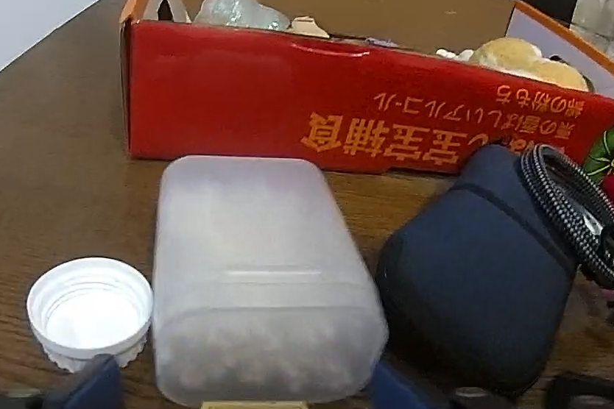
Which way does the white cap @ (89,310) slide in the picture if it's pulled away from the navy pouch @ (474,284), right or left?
Left.
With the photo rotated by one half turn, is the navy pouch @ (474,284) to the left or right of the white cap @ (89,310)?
Left.
